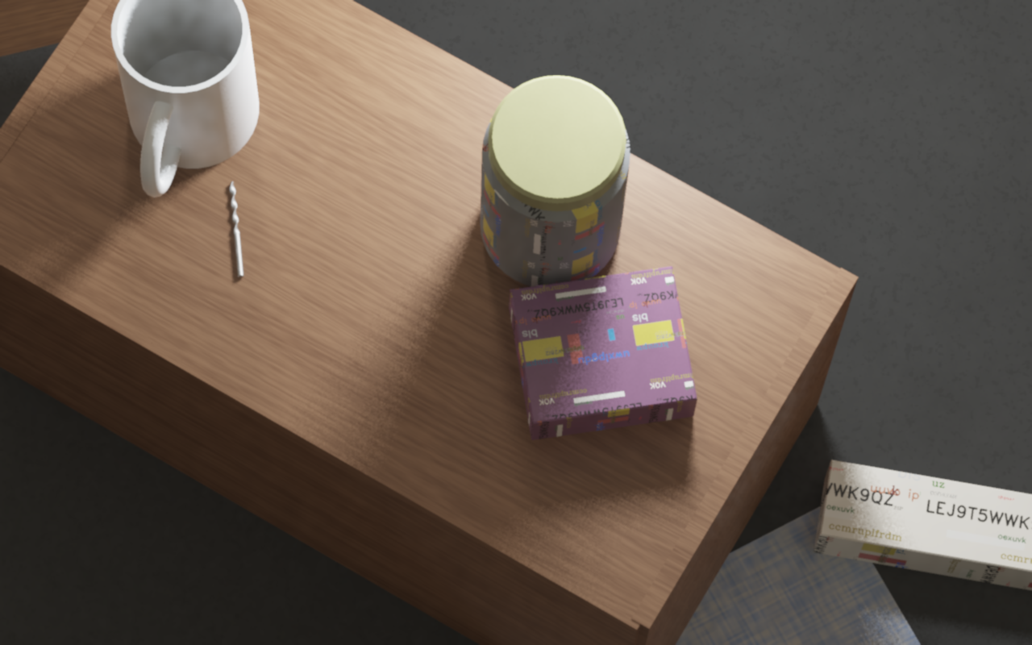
Give me the depth of the box at (x=602, y=353).
Answer:
About 181 cm
How far off is point (x=772, y=401) from whoever took this picture?
Answer:
About 183 cm
Compared with point (x=33, y=384), is the jar at (x=553, y=181) farther from the camera? (yes/no)
Answer:
No
What is the Euclidean distance between the box at (x=602, y=353) and the jar at (x=553, y=181)?
Answer:
About 11 cm
